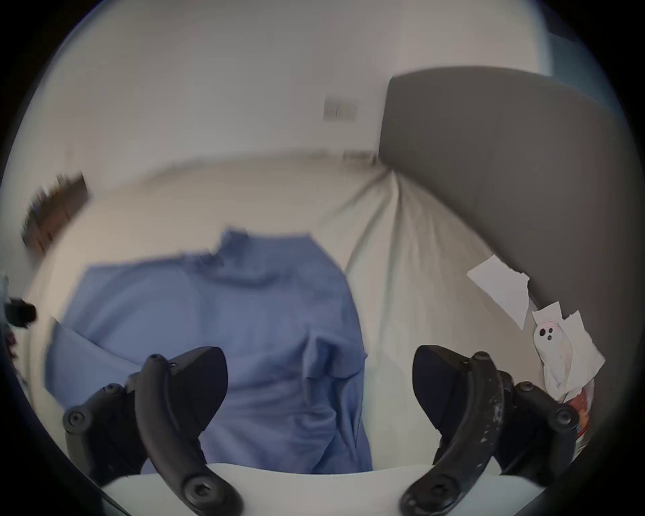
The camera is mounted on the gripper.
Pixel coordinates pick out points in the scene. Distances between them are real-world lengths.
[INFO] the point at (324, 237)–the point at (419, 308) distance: 229 mm
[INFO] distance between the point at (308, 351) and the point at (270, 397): 72 mm
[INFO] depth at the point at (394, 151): 810 mm
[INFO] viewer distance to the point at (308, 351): 211 mm
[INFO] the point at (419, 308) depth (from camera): 275 mm
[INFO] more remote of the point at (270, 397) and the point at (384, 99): the point at (384, 99)
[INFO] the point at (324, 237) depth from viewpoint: 394 mm
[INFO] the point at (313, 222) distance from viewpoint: 435 mm
